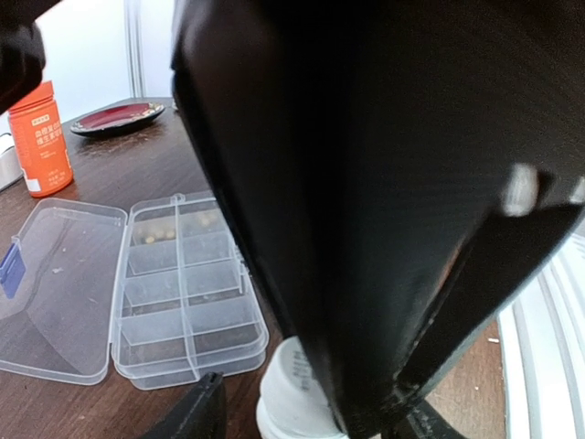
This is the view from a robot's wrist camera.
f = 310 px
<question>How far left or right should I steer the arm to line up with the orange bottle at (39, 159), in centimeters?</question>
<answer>In the left-right direction, the orange bottle at (39, 159) is displaced from the claw by 24.5cm left.</answer>
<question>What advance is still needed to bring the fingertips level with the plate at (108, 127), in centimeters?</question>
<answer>Depth-wise, along the approach, the plate at (108, 127) lies in front of the fingers by 30.6cm.</answer>
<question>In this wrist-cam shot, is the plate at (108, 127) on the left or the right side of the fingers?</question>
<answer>The lateral correction needed for the plate at (108, 127) is to the left.</answer>
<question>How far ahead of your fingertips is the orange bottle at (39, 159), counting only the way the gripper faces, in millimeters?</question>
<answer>For the fingertips to be even with the orange bottle at (39, 159), the arm must advance 153mm.</answer>
